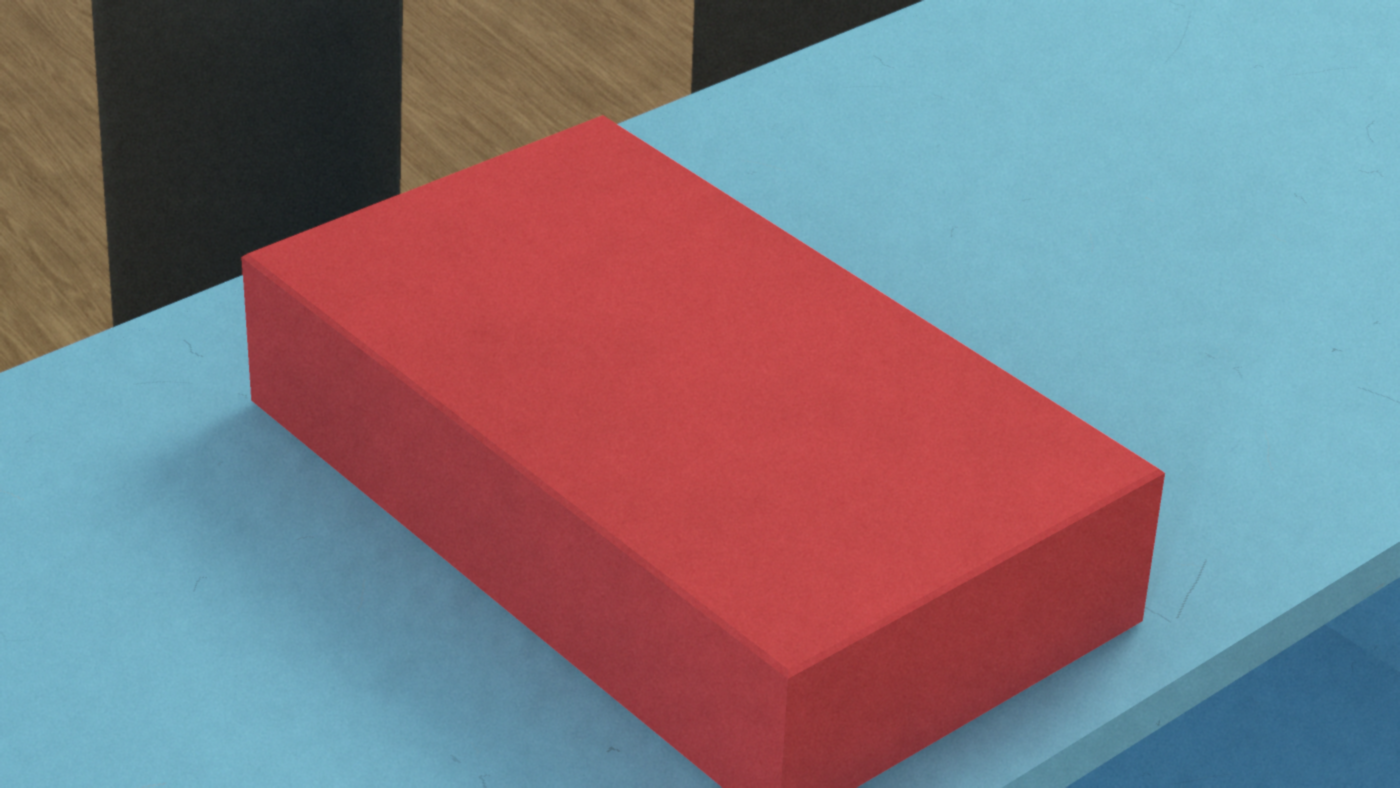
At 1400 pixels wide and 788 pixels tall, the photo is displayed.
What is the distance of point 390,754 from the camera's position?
467 mm

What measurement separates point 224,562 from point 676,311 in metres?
0.088

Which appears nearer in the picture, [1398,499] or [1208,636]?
[1208,636]

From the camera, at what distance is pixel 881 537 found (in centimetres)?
46.3

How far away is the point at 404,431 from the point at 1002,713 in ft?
0.360

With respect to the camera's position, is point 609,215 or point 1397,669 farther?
point 1397,669

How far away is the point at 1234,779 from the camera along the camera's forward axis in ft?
2.553

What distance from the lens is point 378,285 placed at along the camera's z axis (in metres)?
0.517

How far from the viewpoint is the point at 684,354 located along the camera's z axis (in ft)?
1.648

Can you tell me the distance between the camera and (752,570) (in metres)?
0.456

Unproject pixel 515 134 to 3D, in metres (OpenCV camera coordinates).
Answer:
(-0.174, -0.244, 2.820)

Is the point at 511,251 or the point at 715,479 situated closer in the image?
the point at 715,479

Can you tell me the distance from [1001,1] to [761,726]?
0.277m

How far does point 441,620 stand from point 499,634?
1.0 centimetres

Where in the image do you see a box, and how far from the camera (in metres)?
(701,456), 0.479 metres

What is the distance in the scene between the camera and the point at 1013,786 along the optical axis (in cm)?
46.8

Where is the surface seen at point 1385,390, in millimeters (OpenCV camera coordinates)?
(128, -1, 557)

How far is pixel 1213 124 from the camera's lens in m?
0.637
